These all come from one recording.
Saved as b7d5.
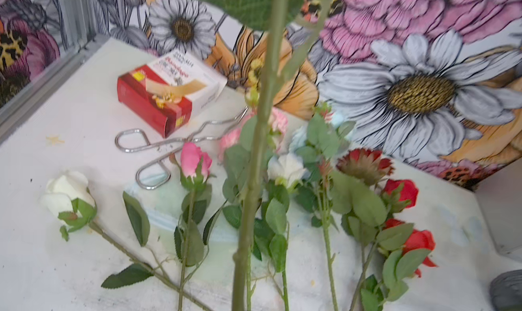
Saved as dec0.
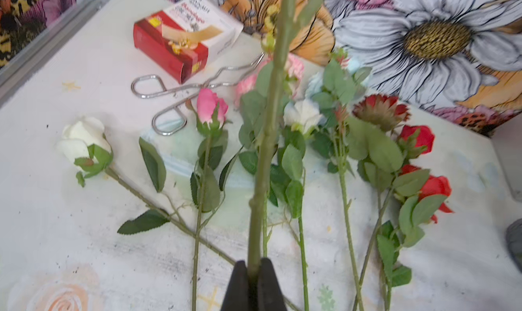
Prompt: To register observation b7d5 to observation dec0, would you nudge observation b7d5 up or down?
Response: Up.

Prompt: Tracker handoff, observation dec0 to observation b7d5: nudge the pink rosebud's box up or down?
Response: Down.

